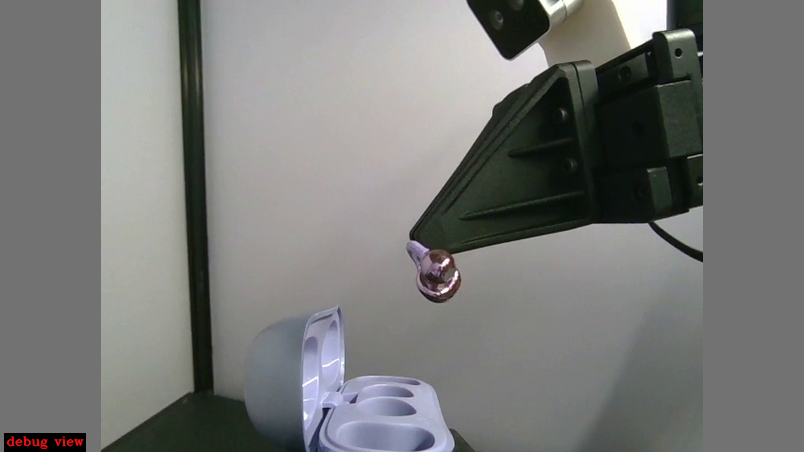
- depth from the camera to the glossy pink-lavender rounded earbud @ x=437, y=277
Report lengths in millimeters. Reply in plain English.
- Maybe 157 mm.
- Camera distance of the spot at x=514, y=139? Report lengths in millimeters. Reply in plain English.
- It's about 170 mm away.
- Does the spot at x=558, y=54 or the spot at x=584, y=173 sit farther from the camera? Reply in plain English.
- The spot at x=558, y=54, by depth.
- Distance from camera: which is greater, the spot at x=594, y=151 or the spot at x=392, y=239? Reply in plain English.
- The spot at x=392, y=239 is the farther one.
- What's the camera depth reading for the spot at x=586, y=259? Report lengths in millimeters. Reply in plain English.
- Looks like 626 mm.
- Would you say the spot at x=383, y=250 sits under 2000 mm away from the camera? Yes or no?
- Yes
